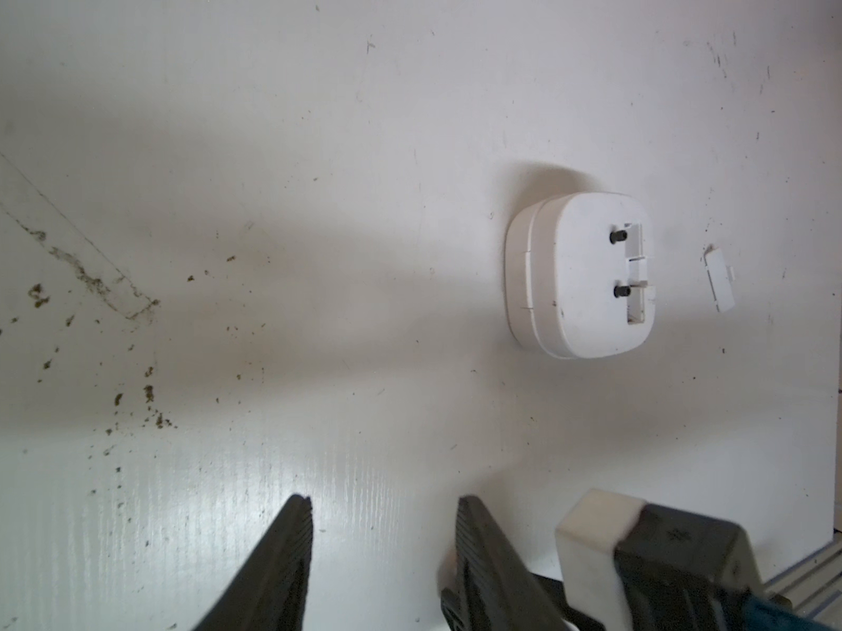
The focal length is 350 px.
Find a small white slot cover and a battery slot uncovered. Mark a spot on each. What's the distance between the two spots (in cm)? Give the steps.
Small white slot cover: pixel (719, 278), depth ≈ 32.2 cm
Battery slot uncovered: pixel (637, 306), depth ≈ 21.7 cm
Offset in the image plane ≈ 15.3 cm
Depth offset = 32.2 − 21.7 = 10.5 cm
Distance = √(offset in the image plane² + depth offset²) = √(15.3² + 10.5²) = 18.6 cm
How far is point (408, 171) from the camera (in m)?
0.188
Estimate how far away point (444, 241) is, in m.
0.199
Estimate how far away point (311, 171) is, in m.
0.167
